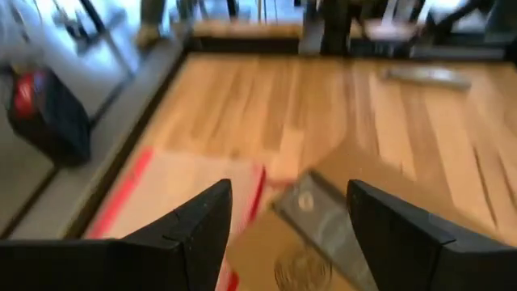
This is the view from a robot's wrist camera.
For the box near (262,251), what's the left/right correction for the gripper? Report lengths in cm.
0.8 centimeters to the left
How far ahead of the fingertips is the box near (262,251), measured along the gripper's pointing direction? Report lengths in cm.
approx. 11.5 centimeters
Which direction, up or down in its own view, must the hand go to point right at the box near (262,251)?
down
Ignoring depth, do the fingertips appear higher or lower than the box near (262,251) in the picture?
higher
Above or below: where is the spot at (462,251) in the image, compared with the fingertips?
below
